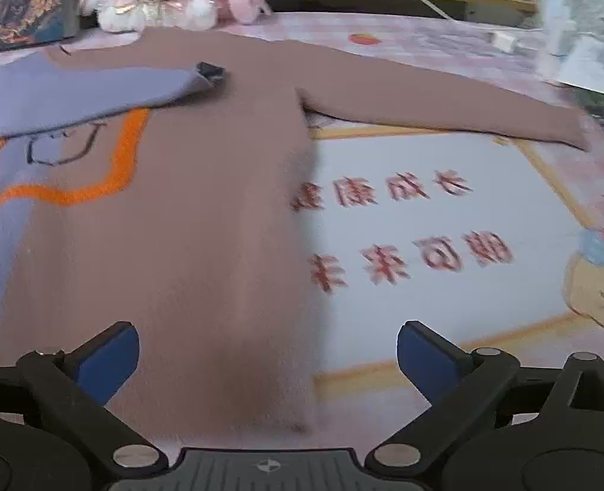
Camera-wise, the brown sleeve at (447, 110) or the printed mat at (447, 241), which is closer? printed mat
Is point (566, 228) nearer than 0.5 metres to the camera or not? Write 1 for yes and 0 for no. 1
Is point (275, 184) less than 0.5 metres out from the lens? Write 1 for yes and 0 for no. 1
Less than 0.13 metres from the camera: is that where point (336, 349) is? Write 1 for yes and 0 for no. 0
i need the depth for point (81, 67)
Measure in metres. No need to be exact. 0.39
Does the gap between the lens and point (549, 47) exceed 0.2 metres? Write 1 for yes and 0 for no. 1
